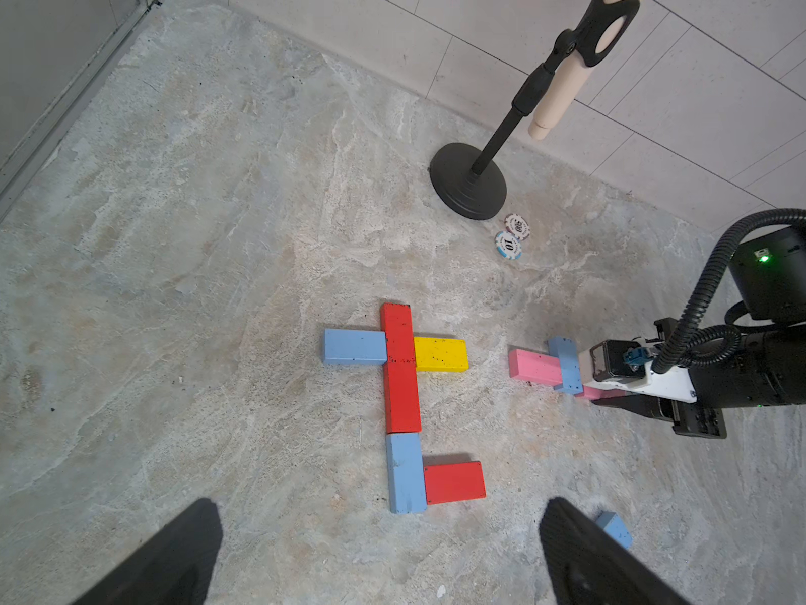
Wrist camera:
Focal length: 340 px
How far are the tips of the gripper jaws from the red block at (454, 482), in millimetres? Return JSON.

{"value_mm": 233}

On which side, left or right, of the fingers is the pink block at (535, 368)? Return JSON.

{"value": "right"}

How far are you from the light blue block at (404, 450)? Measure from the fingertips. Report lengths in millimetres. Return JSON.

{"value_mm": 211}

How far must you still advance to be level with the pink block at (535, 368), in millimetres? Return JSON.

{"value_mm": 245}

